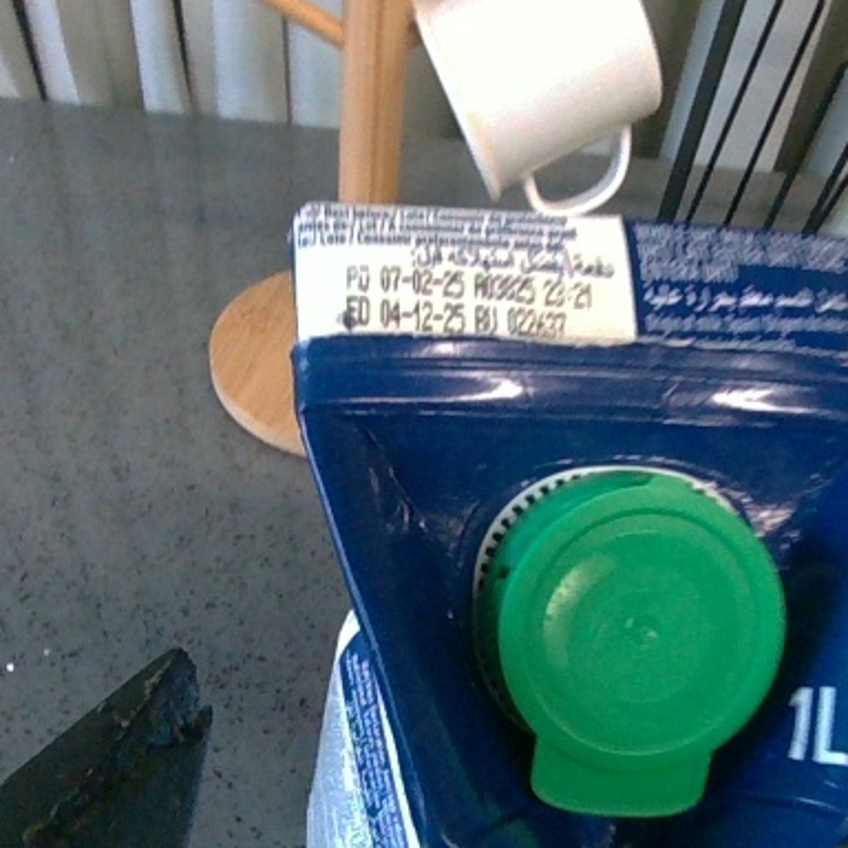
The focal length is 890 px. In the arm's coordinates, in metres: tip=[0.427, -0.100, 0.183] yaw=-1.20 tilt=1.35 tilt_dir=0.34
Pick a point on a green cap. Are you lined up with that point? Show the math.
Green cap: at (632, 630)
Where the gripper would land, going straight down: (552, 663)
Error right in the picture ≈ 0.002 m
Error up in the picture ≈ -0.011 m, after correcting for the viewing angle (in raw pixels, the point is above the landing spot)
Picture right, in the arm's axes = (cos(yaw), sin(yaw)) = (cos(-1.20), sin(-1.20)) = (0.362, -0.932)
Picture up, in the arm's axes = (-sin(yaw), cos(yaw)) = (0.932, 0.362)
Move = error right · picture right + error up · picture up = 0.002 · (0.362, -0.932) + (-0.011) · (0.932, 0.362) = (-0.010, -0.006) m
Target = tip + move = (0.427, -0.100) + (-0.010, -0.006) = (0.417, -0.106) m
Length of the move = √((-0.010)² + (-0.006)²) = 0.012 m
Lined up (within 0.02 m)? 0.012 < 0.02, so yes
